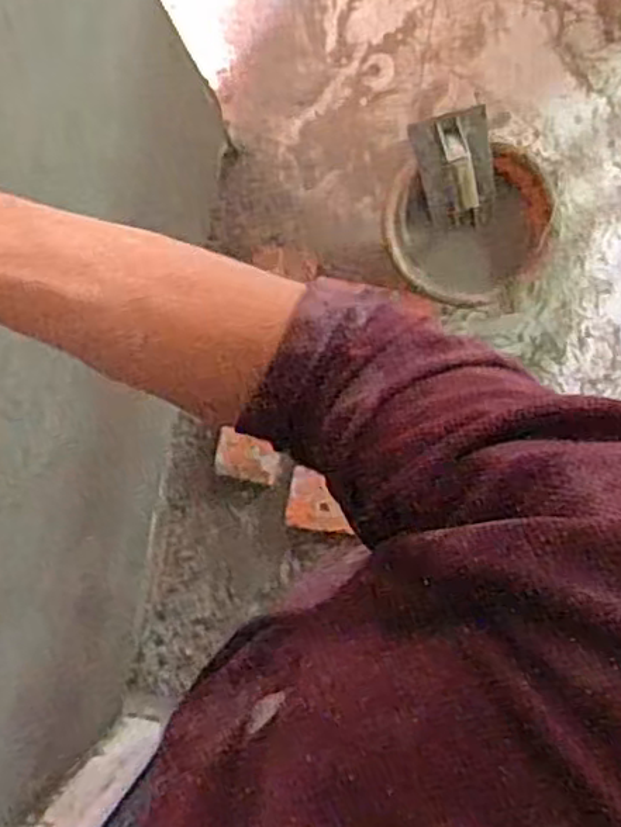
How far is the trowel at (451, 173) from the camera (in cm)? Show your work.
Endpoints: (445, 114), (472, 226)
Real size ≈ 17.2 cm
Size in the image = √((472 - 445)² + (226 - 114)²) = 115 px
Focal length ≈ 860 px
Distance from the camera = focal length · real size / size in the image = 860 · 17.2 / 115 = 128.6 cm
